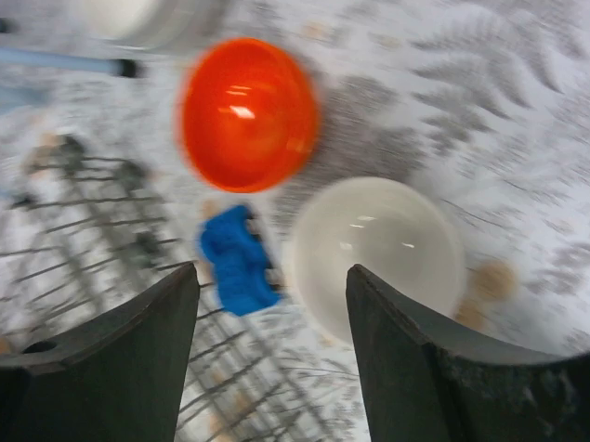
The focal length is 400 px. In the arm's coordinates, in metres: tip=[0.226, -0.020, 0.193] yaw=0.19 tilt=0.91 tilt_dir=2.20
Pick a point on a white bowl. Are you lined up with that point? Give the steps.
White bowl: pixel (369, 224)
Spot straight below the gripper: (391, 229)
Error right in the picture ≈ -0.019 m
Error up in the picture ≈ 0.004 m
Picture right, in the arm's axes = (cos(yaw), sin(yaw)) = (cos(0.19), sin(0.19)) = (0.982, 0.189)
Picture up, in the arm's axes = (-sin(yaw), cos(yaw)) = (-0.189, 0.982)
Move = error right × picture right + error up × picture up = -0.019 × (0.982, 0.189) + 0.004 × (-0.189, 0.982) = (-0.019, 0.000) m
New position = tip + move = (0.226, -0.020) + (-0.019, 0.000) = (0.207, -0.020) m
Length of the move = √((-0.019)² + 0.000²) = 0.019 m
Lined up (within 0.02 m)? 0.019 < 0.02, so yes
